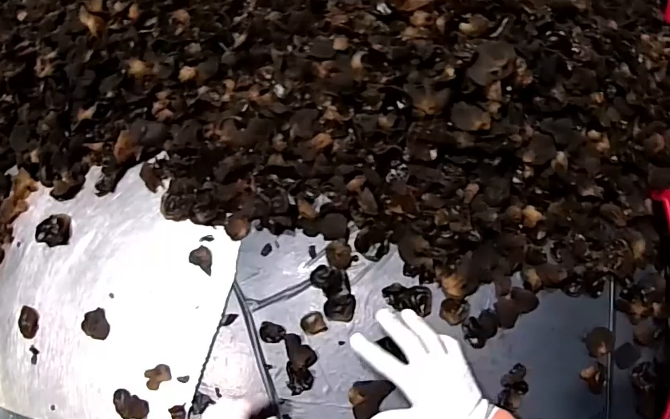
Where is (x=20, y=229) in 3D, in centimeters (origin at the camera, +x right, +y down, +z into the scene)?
(-47.4, 2.6, 63.1)

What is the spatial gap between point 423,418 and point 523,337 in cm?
15.8

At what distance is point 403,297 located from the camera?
0.55 metres

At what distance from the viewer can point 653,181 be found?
0.55 m

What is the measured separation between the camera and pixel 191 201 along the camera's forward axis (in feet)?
1.91

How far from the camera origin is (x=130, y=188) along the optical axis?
0.64 m

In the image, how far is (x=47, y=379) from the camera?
554 mm

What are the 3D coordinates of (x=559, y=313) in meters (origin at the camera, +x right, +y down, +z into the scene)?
(0.266, 0.123, 0.533)

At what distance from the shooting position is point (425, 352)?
1.579 ft

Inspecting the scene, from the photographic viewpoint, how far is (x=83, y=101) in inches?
25.46

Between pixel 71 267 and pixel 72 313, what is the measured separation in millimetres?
63

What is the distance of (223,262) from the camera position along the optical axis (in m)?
0.58

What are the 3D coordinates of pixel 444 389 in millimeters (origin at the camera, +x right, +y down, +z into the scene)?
(107, 179, 460)

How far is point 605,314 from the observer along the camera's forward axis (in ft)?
1.73
